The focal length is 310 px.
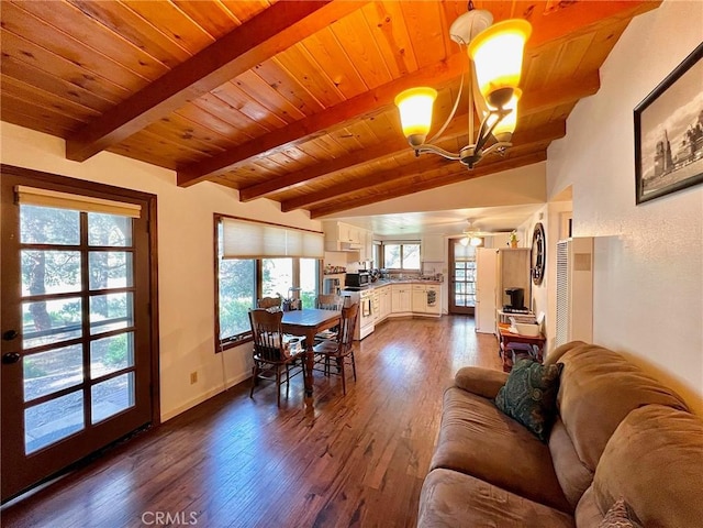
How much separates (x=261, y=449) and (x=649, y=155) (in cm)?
297

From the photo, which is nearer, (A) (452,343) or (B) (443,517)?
(B) (443,517)

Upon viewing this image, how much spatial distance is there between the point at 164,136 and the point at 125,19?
1066 mm

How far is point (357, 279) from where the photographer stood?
19.2 feet

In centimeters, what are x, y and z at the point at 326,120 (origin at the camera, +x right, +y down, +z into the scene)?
(-17, -98, 210)

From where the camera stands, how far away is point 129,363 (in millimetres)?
2486

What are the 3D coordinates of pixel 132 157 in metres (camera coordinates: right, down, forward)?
(-1.76, -0.85, 2.47)

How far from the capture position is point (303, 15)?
119 centimetres

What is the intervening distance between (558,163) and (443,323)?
4.32 meters

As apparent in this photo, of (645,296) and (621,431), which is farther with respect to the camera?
(645,296)

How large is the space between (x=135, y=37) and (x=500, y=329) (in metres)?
4.28

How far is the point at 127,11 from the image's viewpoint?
1.19 metres

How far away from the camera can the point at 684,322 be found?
4.06ft

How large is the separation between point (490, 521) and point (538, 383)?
3.04ft

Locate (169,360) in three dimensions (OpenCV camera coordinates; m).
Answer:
(-1.65, 0.87, 2.78)

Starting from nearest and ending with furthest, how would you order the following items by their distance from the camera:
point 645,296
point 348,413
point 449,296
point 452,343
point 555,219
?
point 645,296, point 348,413, point 555,219, point 452,343, point 449,296

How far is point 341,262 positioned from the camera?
6062mm

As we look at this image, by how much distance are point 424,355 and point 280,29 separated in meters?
4.26

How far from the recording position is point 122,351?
2.45 m

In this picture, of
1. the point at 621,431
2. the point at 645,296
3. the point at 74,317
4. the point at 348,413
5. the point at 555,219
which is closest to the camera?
the point at 621,431

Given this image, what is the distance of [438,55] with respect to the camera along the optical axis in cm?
169

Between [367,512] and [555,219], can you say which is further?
[555,219]

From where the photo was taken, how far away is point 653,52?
58.1 inches
